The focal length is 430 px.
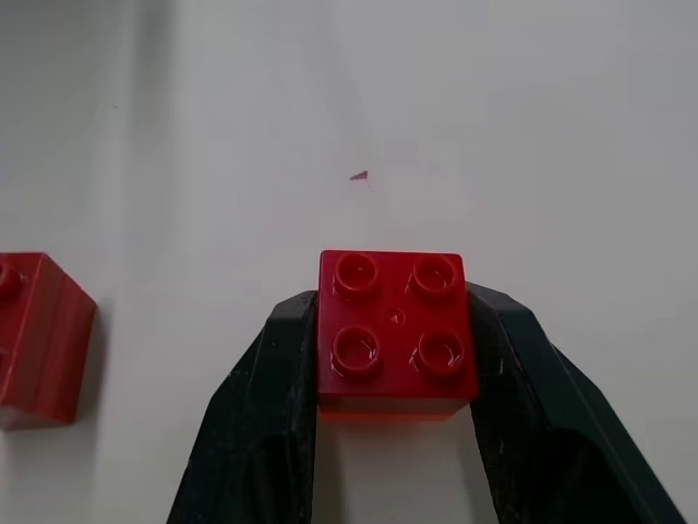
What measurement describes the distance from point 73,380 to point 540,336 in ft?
0.335

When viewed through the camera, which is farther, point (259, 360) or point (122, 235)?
point (122, 235)

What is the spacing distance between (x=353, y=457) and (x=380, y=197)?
0.078 m

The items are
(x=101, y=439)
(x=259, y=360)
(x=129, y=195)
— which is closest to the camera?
(x=259, y=360)

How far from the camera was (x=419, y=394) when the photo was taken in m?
0.076

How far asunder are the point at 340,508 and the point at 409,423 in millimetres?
23

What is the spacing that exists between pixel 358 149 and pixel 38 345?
0.346 ft

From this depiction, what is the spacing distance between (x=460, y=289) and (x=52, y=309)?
87 millimetres

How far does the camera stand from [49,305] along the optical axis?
93mm

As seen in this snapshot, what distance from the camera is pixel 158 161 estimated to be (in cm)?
13.9

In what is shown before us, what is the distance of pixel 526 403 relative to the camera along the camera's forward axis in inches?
2.48

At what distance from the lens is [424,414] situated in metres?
0.089

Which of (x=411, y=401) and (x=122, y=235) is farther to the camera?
(x=122, y=235)

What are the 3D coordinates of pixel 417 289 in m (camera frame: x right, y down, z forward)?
(0.014, 0.005, 0.083)

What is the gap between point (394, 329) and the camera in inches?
3.17

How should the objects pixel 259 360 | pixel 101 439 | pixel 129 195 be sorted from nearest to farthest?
pixel 259 360
pixel 101 439
pixel 129 195

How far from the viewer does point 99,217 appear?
0.129 metres

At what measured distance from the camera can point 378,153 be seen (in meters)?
0.146

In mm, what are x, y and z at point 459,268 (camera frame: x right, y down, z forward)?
(24, 1, 87)

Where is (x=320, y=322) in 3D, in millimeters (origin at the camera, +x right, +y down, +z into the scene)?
(-4, 11, 81)

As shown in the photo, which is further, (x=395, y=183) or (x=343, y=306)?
(x=395, y=183)

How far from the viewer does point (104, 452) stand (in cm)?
10.0

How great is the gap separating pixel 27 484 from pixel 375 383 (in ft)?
0.270
